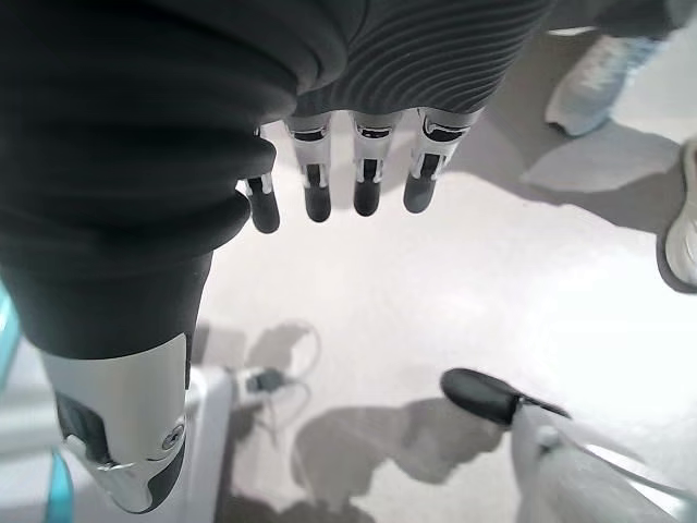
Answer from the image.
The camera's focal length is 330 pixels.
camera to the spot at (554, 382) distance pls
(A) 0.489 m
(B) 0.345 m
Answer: (A)
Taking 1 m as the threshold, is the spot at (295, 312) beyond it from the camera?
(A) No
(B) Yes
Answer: (A)
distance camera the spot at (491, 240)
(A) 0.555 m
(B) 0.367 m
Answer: (A)
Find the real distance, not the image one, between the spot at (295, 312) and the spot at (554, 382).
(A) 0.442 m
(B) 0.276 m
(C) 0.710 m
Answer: (A)
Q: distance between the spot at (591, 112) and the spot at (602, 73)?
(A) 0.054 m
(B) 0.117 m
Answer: (A)
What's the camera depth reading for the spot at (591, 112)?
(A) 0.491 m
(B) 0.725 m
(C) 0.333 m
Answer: (A)
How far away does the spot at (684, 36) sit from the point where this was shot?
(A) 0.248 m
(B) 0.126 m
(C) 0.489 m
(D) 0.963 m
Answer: (C)
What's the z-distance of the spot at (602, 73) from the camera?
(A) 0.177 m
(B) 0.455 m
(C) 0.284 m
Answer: (B)
